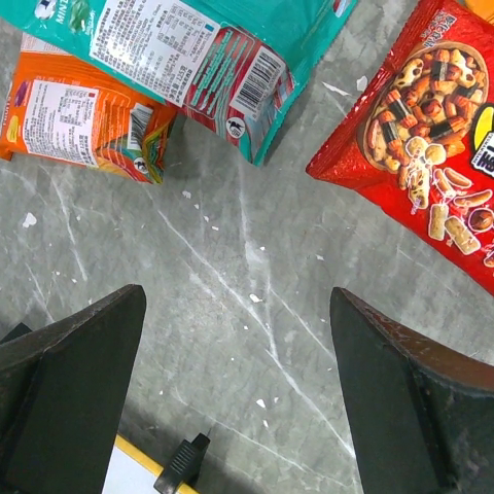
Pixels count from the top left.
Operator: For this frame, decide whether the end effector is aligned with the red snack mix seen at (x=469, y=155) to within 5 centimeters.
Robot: no
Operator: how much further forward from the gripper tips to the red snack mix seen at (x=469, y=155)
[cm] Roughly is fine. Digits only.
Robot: 8
